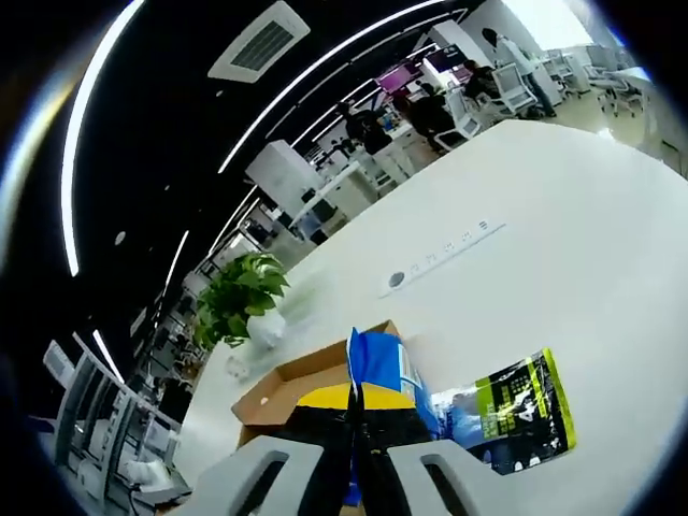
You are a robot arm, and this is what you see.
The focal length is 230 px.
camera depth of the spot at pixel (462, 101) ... 1708 mm
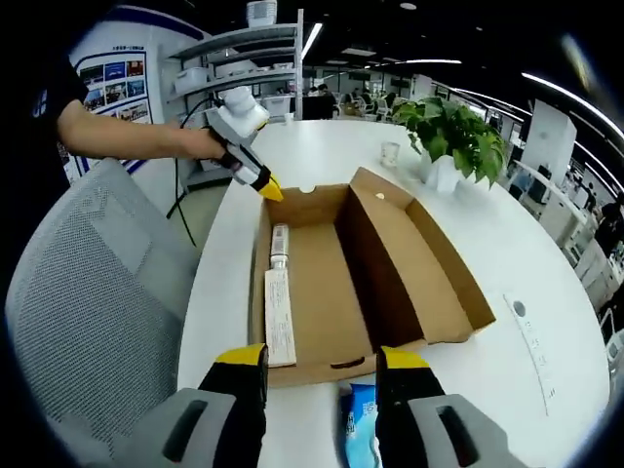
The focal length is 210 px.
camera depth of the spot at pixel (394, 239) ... 274 mm
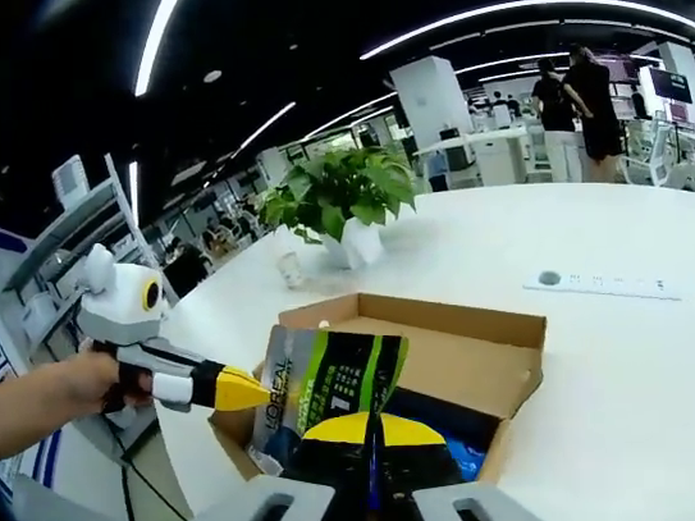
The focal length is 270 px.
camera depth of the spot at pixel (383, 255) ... 695 mm
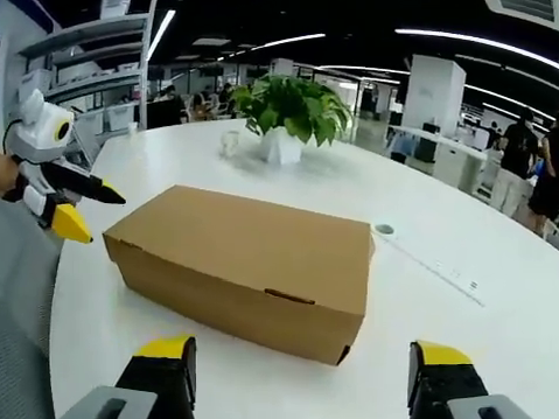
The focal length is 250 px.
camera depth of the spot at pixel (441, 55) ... 3709 mm
